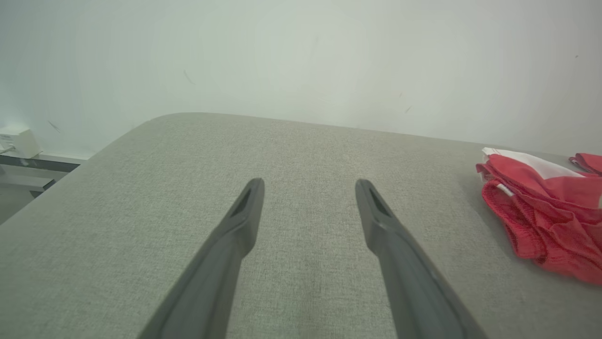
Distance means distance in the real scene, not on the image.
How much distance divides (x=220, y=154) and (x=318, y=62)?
1.242ft

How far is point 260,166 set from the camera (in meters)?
0.299

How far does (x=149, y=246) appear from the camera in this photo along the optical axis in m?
0.200

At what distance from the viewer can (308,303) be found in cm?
17.4

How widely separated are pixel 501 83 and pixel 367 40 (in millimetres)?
369

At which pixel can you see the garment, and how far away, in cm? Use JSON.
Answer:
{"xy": [546, 212], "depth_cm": 20.2}

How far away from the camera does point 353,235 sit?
22.2 centimetres

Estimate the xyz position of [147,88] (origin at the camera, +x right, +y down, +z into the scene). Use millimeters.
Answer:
(-416, -246, 606)

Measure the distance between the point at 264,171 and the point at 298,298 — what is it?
162 mm

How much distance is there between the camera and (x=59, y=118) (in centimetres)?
66.2

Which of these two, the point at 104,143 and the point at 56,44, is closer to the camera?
the point at 56,44

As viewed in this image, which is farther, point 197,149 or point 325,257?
point 197,149

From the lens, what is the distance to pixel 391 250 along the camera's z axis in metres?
0.075

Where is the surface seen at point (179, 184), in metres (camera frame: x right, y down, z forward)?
(-0.143, 0.006, 0.266)

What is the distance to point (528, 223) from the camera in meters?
0.209

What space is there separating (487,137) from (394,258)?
77.8 cm

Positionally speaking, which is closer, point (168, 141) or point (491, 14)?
point (168, 141)

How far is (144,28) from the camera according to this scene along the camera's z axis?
52.8 cm
